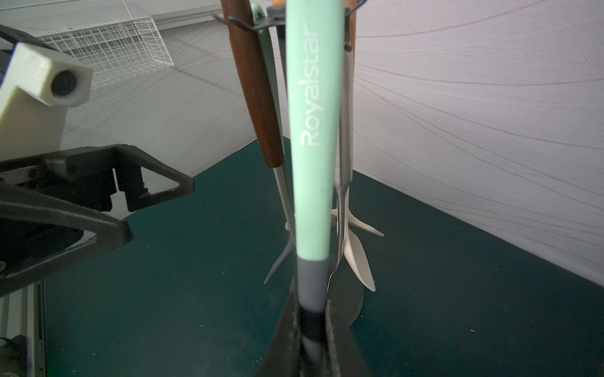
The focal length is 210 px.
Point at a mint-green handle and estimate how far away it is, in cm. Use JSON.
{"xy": [315, 17], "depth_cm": 5.2}
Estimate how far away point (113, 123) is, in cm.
54.1
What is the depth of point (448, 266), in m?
0.423
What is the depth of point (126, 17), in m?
0.484
